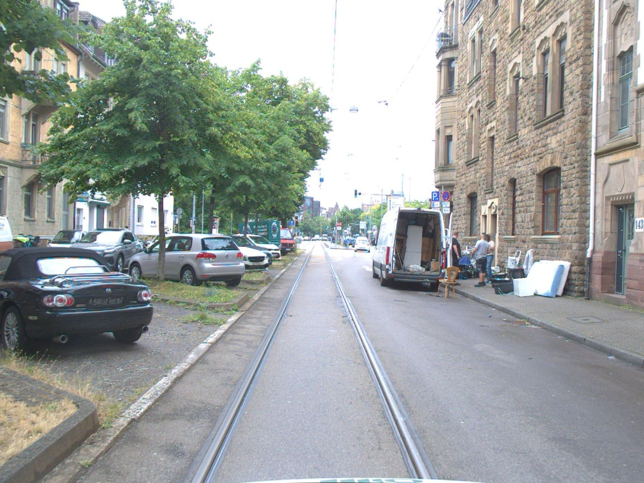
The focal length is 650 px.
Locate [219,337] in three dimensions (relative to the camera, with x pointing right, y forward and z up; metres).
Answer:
(-1.50, 9.59, -1.34)

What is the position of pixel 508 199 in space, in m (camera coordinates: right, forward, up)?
(6.88, 23.82, 1.50)

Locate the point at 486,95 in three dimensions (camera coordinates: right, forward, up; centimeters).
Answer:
(695, 2732, 588)

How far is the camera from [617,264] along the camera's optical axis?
1596 centimetres

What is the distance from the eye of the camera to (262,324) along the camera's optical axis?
11.6 metres

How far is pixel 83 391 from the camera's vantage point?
5783mm

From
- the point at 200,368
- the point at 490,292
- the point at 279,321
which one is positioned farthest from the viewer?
the point at 490,292

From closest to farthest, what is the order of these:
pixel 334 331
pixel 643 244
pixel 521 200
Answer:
pixel 334 331 → pixel 643 244 → pixel 521 200

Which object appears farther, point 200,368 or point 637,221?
point 637,221

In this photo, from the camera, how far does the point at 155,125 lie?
50.0 feet

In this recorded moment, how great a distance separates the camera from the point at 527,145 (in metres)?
21.7

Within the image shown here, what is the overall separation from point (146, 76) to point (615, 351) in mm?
10780

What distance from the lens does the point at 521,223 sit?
21962mm

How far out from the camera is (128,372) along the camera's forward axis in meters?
7.06

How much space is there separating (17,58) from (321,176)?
46.5 meters

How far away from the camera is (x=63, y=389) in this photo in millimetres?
5574

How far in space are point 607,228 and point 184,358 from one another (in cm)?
1212

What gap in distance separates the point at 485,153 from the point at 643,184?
1310 cm

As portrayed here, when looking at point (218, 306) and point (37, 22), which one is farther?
point (218, 306)

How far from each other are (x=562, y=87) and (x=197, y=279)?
12037mm

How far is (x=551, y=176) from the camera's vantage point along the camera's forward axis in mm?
20637

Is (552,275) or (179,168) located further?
(552,275)

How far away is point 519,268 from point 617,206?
4.94m
